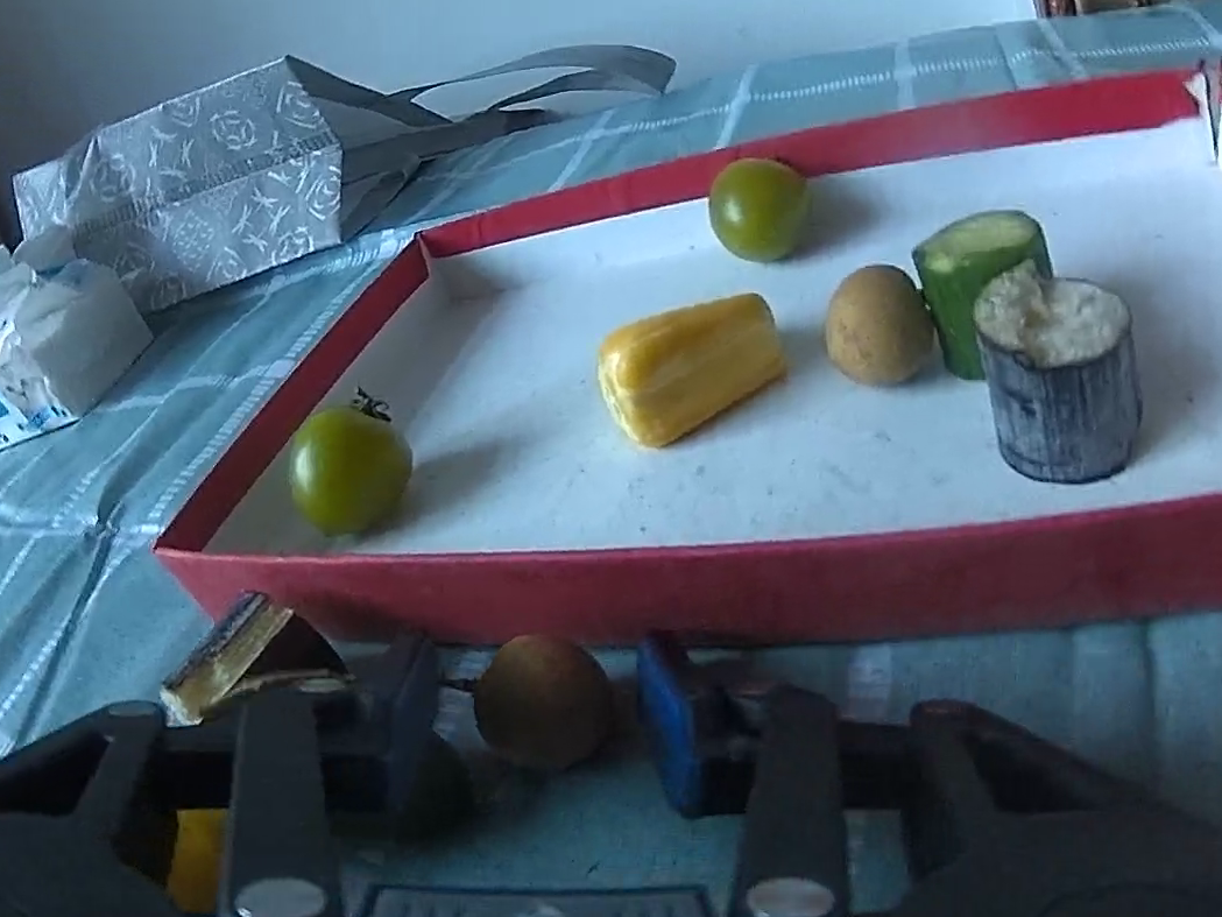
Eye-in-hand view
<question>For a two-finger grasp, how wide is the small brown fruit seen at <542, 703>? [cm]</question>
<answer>Probably around 2.6 cm.</answer>
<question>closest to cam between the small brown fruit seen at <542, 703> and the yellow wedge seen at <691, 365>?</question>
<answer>I'd say the small brown fruit.</answer>
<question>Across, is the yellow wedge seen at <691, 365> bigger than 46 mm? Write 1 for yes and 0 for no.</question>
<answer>0</answer>
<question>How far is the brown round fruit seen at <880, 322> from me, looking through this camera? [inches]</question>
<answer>Its depth is about 7.6 in.</answer>
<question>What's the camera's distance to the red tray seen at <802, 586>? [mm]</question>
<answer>Around 141 mm.</answer>
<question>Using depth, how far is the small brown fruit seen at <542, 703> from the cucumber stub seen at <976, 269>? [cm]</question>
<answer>Straight line: 13.0 cm.</answer>
